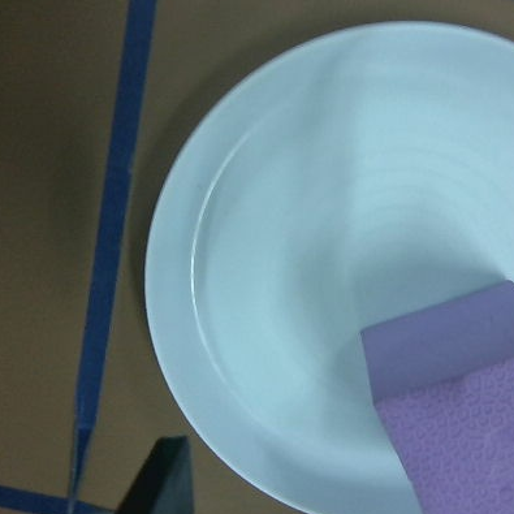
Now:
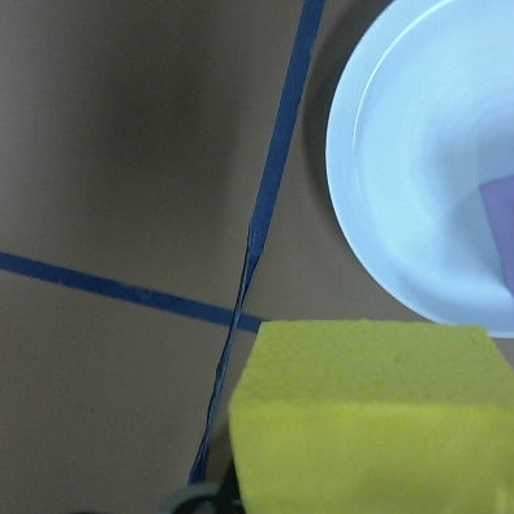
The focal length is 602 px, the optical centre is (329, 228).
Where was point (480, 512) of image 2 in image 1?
out of view
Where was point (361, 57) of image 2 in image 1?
[186, 182]
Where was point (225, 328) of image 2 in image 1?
out of view
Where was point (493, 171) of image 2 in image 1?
[377, 310]
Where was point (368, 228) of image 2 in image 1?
[221, 393]
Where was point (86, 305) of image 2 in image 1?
out of view
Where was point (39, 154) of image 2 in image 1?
out of view
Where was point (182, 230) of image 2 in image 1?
out of view
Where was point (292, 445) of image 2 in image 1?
out of view
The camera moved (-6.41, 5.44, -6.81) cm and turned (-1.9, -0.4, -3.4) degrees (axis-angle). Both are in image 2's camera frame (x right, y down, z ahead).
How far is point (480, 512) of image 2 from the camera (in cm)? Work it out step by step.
Same point in image 1: out of view, so can't triangulate
Depth by eye ≈ 11.8 cm
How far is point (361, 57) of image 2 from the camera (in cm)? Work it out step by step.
Same point in image 1: (186, 182)
Lens distortion: small
With the camera's turn undone = (186, 182) rotated by (1.9, 0.4, 3.4) degrees = (194, 154)
Parallax in x = 194 - 361 = -167 px
Pixels from centre = 194 - 329 = -135 px
Depth = (focal length · move right - pixels from centre · move ahead) / parallax = (602 · (-6.41) - (-135) · (-6.81)) / (-167) = (-3858.82 - 919.35) / (-167) = -4778.17 / (-167) = 28.6 cm
